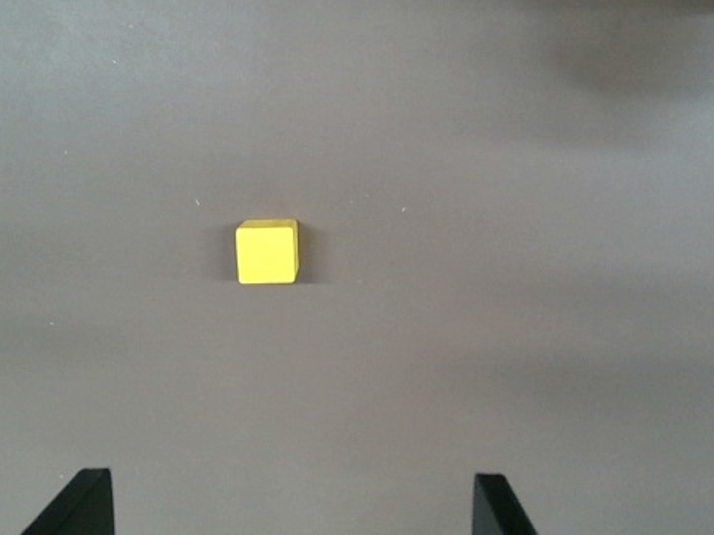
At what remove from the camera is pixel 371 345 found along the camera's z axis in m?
0.601

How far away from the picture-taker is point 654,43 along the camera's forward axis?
533mm

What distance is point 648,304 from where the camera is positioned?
589 millimetres

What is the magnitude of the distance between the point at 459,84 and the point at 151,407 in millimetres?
435

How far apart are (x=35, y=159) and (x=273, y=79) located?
0.235m

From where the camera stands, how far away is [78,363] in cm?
60.9

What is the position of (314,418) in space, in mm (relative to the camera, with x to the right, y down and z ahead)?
(-44, 153, 621)

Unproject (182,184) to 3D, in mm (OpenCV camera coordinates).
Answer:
(-162, -77, 566)

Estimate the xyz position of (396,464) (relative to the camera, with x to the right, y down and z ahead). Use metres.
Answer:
(0.040, 0.203, 0.632)

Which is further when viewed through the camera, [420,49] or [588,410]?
[588,410]

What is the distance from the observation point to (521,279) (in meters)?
0.584

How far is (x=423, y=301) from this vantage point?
0.590 metres

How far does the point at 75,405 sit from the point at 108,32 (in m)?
0.369

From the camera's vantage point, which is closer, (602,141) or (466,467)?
(602,141)

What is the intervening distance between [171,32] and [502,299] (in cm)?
38.9

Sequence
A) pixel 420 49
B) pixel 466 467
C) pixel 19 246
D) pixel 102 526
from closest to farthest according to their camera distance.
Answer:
pixel 102 526 → pixel 420 49 → pixel 19 246 → pixel 466 467

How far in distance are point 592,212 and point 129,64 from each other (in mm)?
442

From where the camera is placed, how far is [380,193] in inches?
22.29

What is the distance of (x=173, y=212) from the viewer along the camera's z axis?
572mm

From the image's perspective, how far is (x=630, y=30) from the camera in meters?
0.531

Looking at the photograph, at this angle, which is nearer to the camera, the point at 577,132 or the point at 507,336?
the point at 577,132

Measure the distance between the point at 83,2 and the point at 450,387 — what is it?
492 mm

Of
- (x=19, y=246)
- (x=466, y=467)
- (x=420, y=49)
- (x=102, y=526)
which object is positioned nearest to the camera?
(x=102, y=526)
